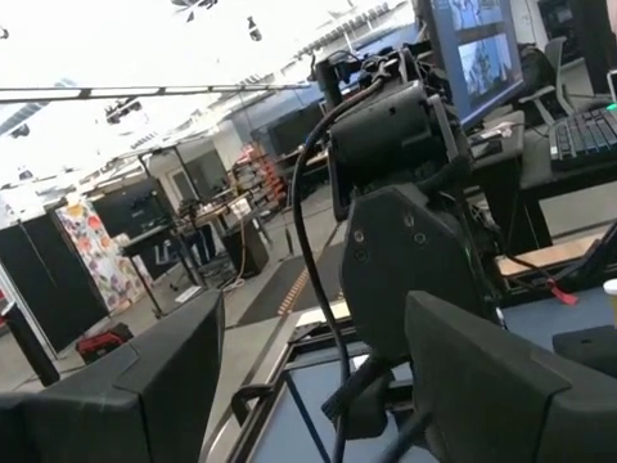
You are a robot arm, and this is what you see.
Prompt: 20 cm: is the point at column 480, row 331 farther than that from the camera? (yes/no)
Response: No.

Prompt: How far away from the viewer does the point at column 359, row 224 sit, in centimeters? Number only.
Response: 19.8

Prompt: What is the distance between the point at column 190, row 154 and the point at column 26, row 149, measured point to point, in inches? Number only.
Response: 67.1

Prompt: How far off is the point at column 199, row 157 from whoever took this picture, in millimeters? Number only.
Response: 4737

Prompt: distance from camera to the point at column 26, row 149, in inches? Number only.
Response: 163.3

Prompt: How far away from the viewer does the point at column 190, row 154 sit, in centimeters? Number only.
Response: 469.5

